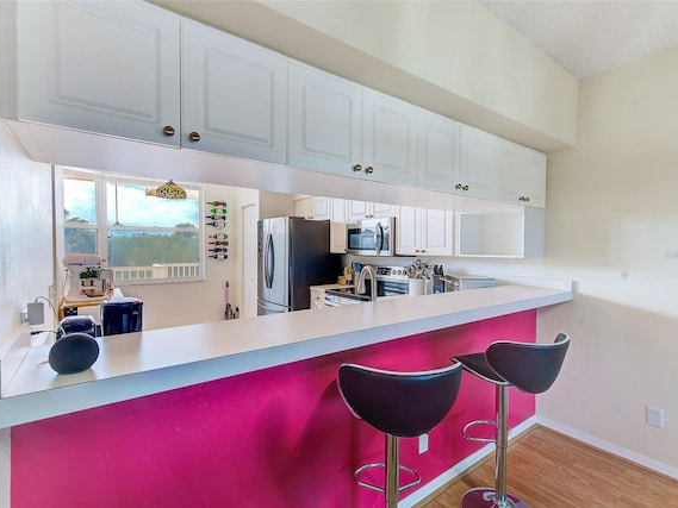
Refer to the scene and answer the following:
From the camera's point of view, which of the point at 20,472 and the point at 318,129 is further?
the point at 318,129

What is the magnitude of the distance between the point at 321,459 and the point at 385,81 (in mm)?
1737

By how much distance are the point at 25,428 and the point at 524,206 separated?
2.97 meters

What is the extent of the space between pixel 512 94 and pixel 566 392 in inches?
90.0

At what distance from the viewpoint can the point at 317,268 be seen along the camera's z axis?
4.12 m

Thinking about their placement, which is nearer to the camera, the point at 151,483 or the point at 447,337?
the point at 151,483

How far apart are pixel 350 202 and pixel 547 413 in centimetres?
272

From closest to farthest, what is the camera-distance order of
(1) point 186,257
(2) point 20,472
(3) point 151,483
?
(2) point 20,472
(3) point 151,483
(1) point 186,257

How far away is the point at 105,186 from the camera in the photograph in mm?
4177

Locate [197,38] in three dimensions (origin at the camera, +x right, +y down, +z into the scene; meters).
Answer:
(-0.48, -0.73, 1.12)

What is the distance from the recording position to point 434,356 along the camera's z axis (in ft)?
6.54

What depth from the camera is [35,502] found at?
0.89 metres

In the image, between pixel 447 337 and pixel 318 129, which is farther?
pixel 447 337

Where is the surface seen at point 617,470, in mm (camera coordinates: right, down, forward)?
(1841, 1436, 2309)

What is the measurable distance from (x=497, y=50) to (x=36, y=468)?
2649 mm

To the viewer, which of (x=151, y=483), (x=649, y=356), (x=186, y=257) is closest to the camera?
(x=151, y=483)

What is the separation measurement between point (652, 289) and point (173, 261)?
5017 millimetres

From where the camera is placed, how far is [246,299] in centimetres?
498

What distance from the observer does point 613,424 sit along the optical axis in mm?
2506

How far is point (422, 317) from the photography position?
163 centimetres

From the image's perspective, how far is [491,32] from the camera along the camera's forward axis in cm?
188

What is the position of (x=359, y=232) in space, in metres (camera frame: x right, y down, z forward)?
(0.22, -0.24, 3.81)

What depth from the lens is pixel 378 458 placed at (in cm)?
172
